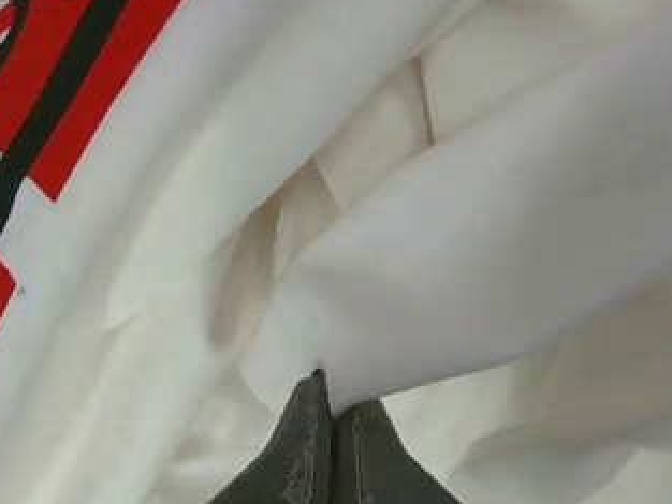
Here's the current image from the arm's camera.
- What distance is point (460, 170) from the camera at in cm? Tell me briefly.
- The depth is 14.4 cm.
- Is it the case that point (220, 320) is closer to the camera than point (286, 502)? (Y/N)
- N
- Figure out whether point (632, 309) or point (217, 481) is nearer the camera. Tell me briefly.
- The nearer one is point (632, 309).
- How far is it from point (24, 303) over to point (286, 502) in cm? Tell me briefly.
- Estimated: 9.2 cm.
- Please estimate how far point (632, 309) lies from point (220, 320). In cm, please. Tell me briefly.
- Approximately 8.6 cm.
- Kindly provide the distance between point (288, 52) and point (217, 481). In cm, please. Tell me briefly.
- 11.1 cm or so.
